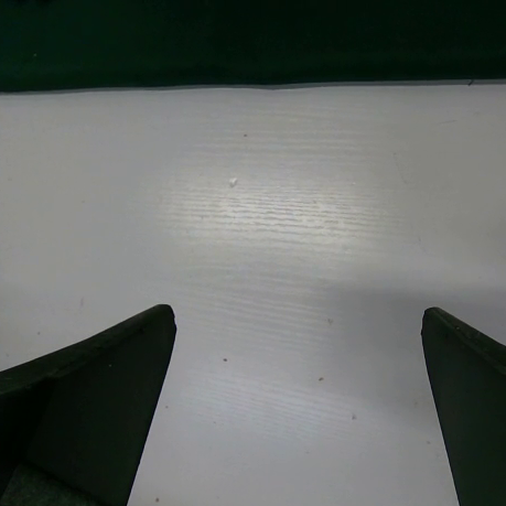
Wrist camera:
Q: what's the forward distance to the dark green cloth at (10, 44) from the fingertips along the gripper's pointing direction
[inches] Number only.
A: 9.1
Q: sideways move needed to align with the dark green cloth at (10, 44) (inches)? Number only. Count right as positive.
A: -8.3
